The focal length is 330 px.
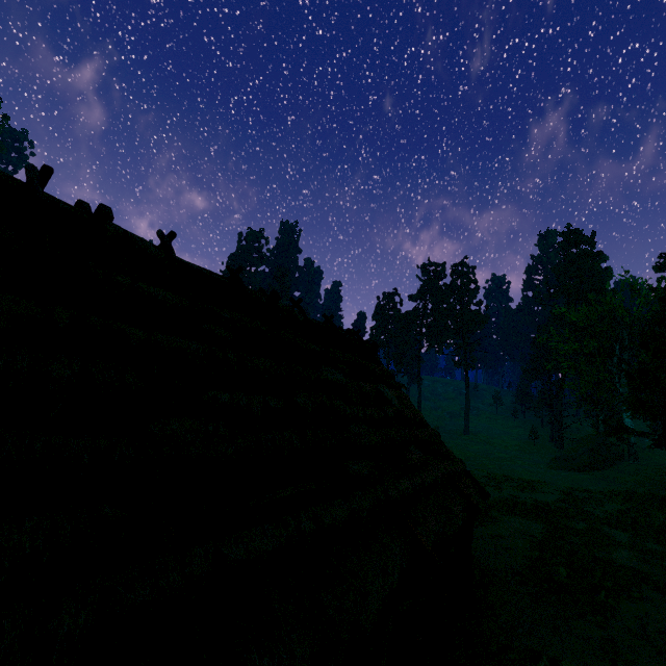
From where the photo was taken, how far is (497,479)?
2986cm

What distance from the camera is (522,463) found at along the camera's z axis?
4197 centimetres

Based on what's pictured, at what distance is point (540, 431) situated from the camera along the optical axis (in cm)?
7256

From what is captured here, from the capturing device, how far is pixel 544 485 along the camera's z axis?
98.9 ft

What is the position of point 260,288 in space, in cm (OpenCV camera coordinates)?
(-187, -114, 861)

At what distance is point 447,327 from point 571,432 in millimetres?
35753

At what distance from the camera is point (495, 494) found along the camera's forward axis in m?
23.6

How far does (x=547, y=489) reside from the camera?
2770 centimetres

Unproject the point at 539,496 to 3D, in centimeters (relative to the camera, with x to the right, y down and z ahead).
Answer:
(1534, 1217, 2473)

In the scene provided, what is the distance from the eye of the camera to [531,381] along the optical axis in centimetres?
7025

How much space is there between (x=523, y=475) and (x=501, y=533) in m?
25.6

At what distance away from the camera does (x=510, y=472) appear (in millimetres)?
35531

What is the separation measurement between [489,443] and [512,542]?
5298 centimetres

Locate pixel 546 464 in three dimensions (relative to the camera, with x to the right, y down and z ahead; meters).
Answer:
(27.63, 17.01, 43.03)

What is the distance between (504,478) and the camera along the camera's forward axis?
31250 millimetres

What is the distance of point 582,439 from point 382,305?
44.3m
